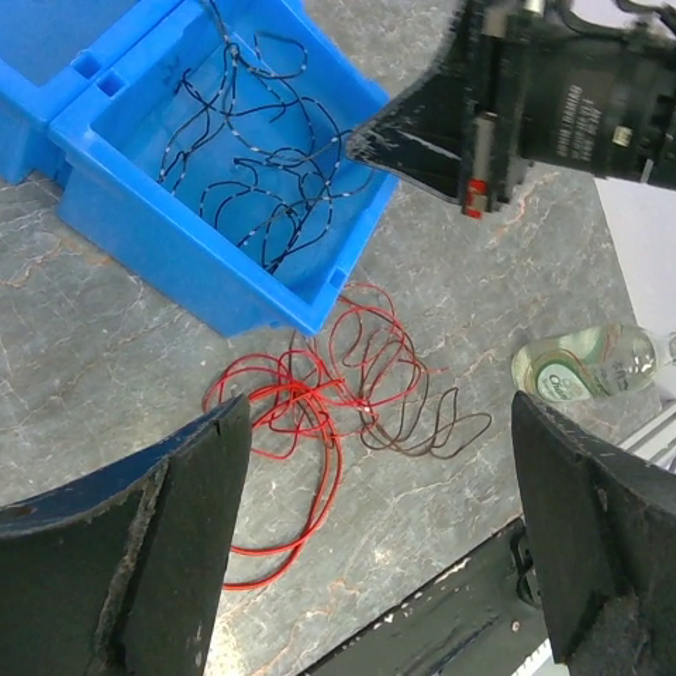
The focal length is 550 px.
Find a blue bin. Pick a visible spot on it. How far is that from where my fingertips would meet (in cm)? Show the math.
Where the fingertips would meet: at (378, 411), depth ≈ 14.9 cm
Blue bin: at (192, 249), depth ≈ 27.6 cm
Ahead = object depth − fingertip depth = 27.6 − 14.9 = 12.7 cm
Right of the fingertips ≈ -9.6 cm
Down from the fingertips ≈ -6.4 cm
Total distance = √(ahead² + right² + down²) = √(12.7² + (-9.6)² + (-6.4)²) = 17.2 cm
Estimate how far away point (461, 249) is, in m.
0.543
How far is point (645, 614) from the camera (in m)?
0.074
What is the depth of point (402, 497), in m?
0.445
